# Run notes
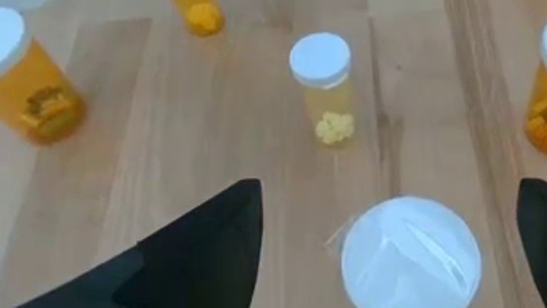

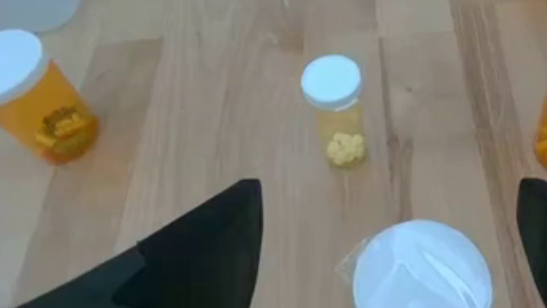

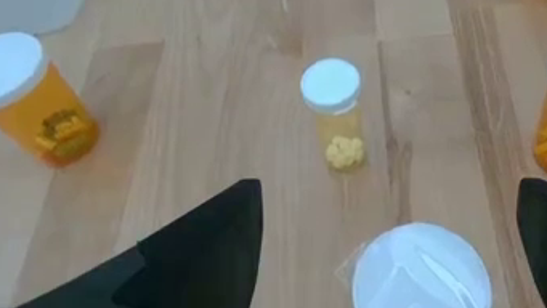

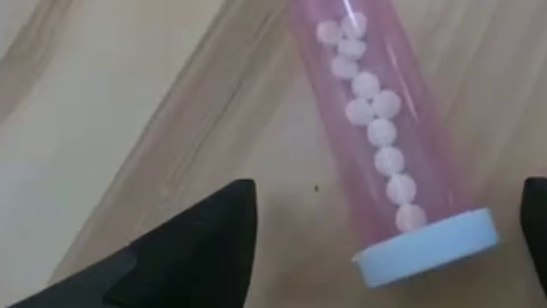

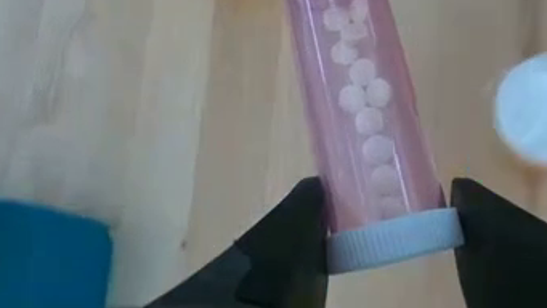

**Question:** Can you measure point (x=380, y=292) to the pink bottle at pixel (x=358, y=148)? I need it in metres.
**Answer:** 0.19

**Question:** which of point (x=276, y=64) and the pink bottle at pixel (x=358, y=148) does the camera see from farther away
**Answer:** point (x=276, y=64)

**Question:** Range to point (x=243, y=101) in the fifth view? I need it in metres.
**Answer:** 0.32

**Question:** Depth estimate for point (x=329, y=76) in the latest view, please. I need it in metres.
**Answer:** 0.10

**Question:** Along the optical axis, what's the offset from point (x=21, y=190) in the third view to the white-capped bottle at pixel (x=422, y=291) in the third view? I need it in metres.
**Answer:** -0.14

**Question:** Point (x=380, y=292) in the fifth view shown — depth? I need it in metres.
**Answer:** 0.27

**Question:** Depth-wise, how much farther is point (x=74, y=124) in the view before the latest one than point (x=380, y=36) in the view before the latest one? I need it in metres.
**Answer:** 0.02

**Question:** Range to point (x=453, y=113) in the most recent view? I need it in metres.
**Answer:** 0.27

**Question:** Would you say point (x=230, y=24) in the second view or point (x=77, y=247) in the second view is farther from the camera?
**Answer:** point (x=230, y=24) in the second view

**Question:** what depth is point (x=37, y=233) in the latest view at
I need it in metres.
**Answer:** 0.27

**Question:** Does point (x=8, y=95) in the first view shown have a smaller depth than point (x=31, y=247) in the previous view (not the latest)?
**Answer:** no

